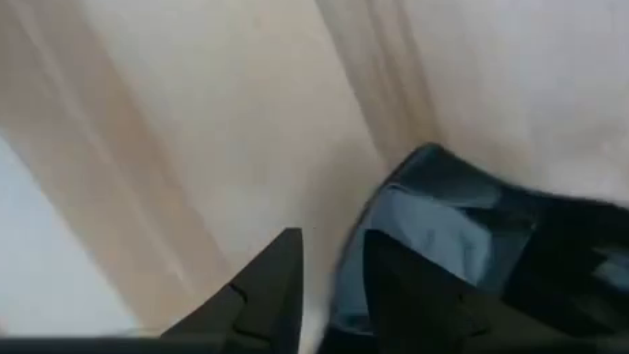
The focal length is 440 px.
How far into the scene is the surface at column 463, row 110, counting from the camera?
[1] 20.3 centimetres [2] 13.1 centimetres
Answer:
2
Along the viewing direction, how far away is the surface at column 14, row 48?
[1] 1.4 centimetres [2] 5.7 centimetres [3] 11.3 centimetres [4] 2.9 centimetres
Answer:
3
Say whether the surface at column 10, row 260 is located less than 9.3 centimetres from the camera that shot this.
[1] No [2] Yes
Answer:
1
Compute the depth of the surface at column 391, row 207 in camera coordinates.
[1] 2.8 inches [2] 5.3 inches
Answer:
2
